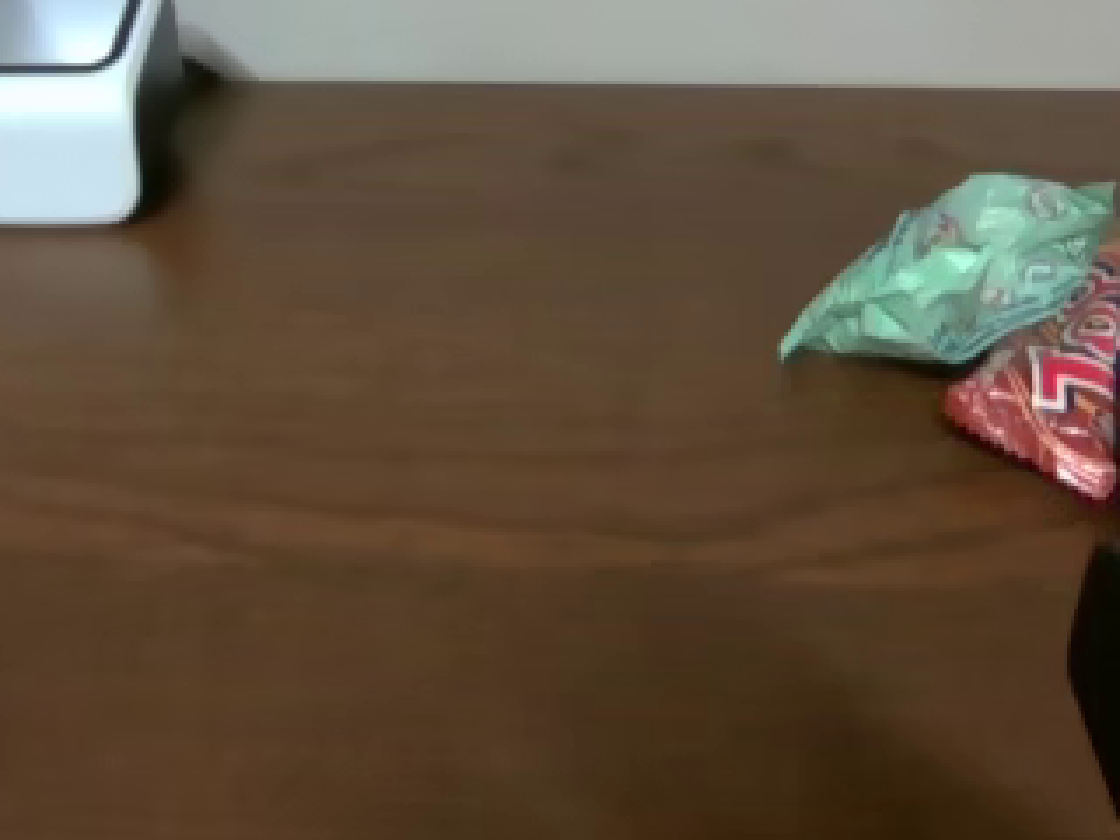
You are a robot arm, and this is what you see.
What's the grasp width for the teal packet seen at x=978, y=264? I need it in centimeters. 5.0 cm
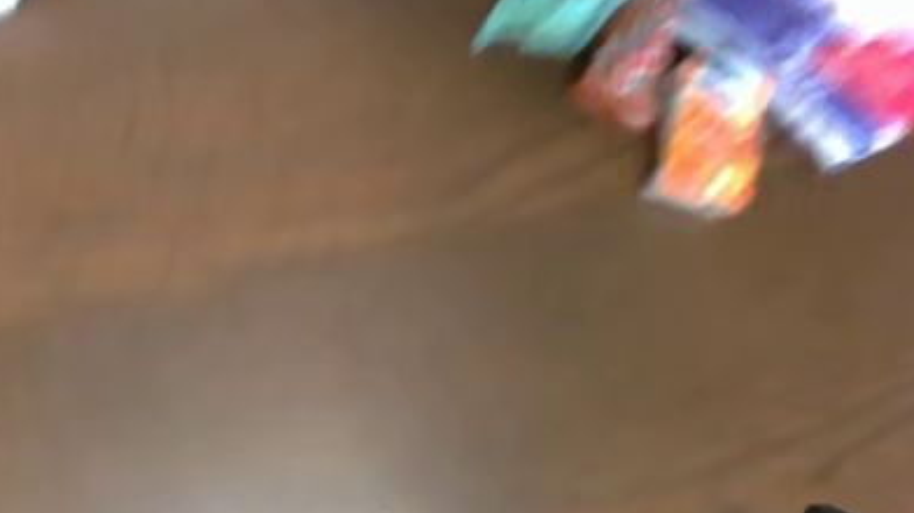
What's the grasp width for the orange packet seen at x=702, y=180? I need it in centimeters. 5.5 cm
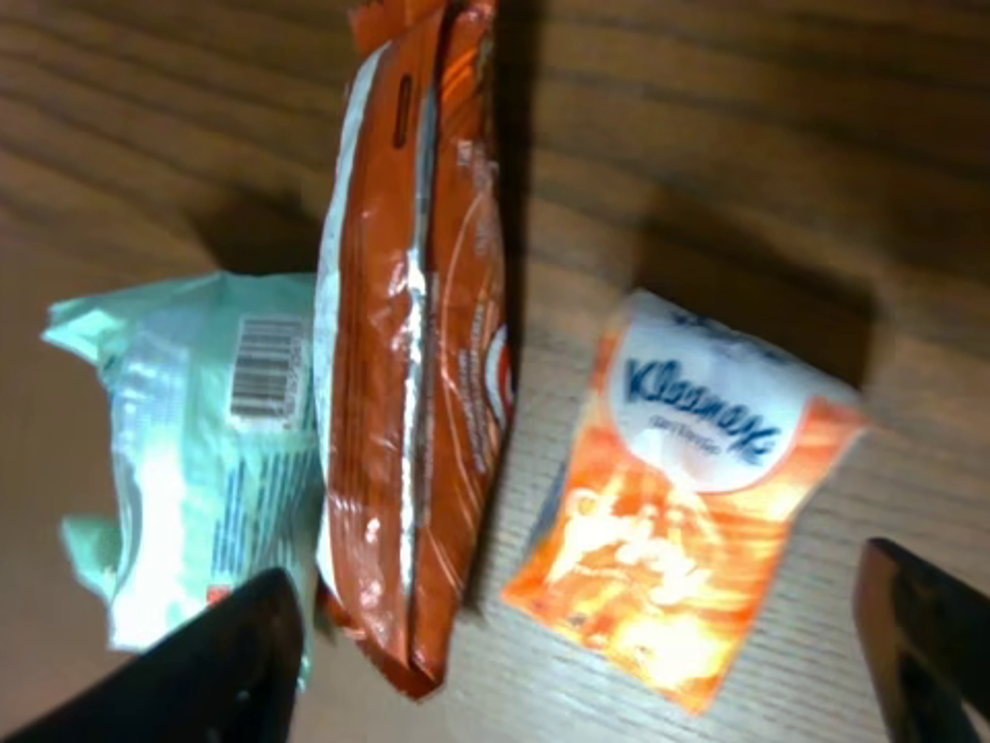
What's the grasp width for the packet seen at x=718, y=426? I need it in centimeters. 4.3 cm
